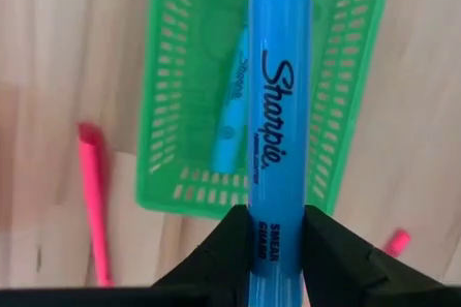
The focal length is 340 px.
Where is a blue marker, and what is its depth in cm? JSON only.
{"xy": [275, 131], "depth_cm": 9.2}
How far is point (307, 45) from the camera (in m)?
0.089
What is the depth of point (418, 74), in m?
0.230
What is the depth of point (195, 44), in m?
0.220
